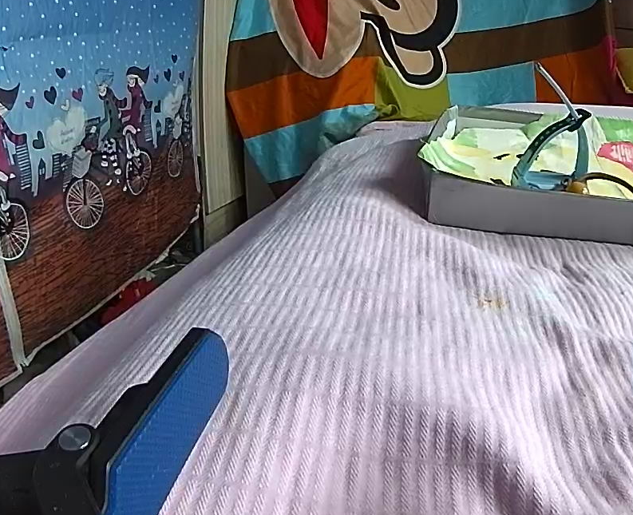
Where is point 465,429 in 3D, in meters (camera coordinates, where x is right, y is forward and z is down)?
(0.044, 0.142, 0.055)

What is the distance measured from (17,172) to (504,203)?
2.333 ft

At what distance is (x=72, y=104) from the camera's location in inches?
29.98

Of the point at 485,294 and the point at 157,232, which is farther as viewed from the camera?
the point at 157,232

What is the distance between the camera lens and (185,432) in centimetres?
10.2

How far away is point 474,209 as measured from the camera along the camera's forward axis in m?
0.297

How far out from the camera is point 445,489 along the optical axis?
0.123m

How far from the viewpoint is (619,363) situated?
0.168 m

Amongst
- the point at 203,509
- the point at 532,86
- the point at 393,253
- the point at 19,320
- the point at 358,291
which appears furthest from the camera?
the point at 532,86

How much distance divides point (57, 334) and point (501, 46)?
1512mm

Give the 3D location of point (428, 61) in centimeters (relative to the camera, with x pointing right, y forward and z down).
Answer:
(34.7, 146.9, -63.3)

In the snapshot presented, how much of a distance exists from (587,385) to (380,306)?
0.091m

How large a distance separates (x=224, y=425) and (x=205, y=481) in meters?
0.021

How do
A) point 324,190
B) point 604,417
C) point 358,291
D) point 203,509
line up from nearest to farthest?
point 203,509 → point 604,417 → point 358,291 → point 324,190

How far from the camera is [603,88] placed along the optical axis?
49.13 inches

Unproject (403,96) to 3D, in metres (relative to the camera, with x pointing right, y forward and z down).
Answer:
(0.253, 1.408, -0.484)

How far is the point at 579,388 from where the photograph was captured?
15.8 centimetres

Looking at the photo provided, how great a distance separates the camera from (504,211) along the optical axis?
0.955ft

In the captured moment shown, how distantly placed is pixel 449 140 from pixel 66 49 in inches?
26.73

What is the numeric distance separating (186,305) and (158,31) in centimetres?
95.8

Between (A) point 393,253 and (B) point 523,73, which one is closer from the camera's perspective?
(A) point 393,253

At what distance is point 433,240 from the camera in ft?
0.894

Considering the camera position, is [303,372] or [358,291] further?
[358,291]
